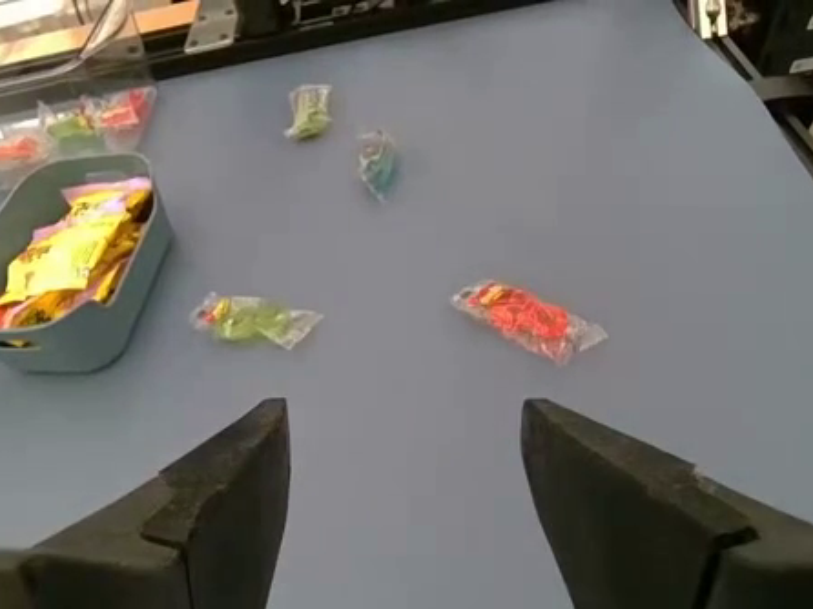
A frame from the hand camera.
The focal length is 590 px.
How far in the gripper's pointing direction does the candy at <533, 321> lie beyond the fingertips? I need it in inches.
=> 8.3
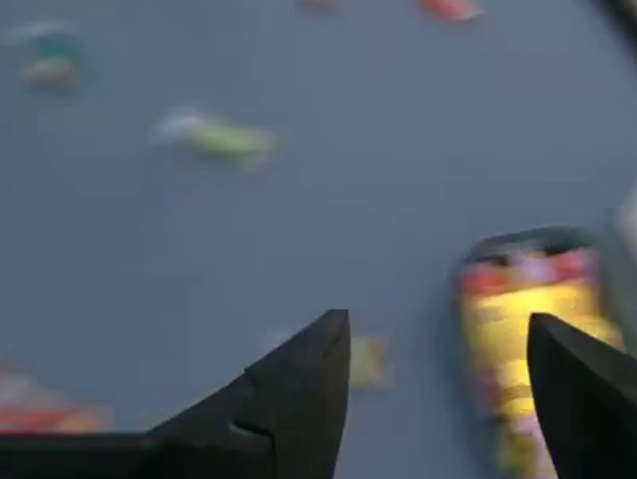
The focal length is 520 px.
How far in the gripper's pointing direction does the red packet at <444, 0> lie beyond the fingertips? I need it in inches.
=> 16.6
